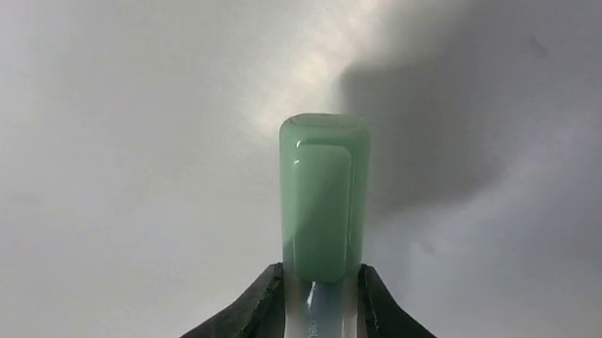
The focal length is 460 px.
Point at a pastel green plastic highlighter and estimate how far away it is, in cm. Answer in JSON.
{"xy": [325, 149], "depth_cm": 11.4}
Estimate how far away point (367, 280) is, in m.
0.128
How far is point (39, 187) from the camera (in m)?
0.192
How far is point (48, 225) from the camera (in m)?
0.202
